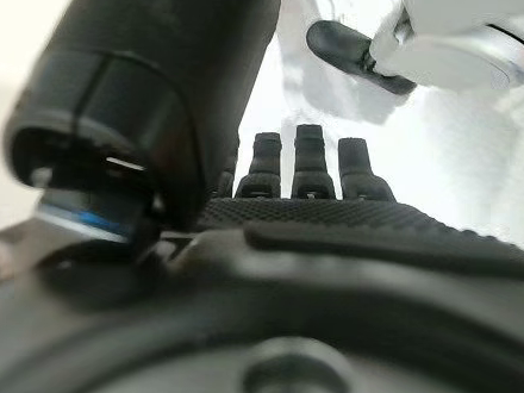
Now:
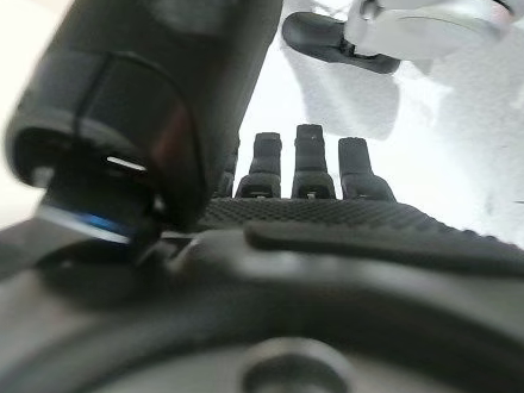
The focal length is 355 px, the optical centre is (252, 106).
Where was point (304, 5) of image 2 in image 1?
[331, 14]
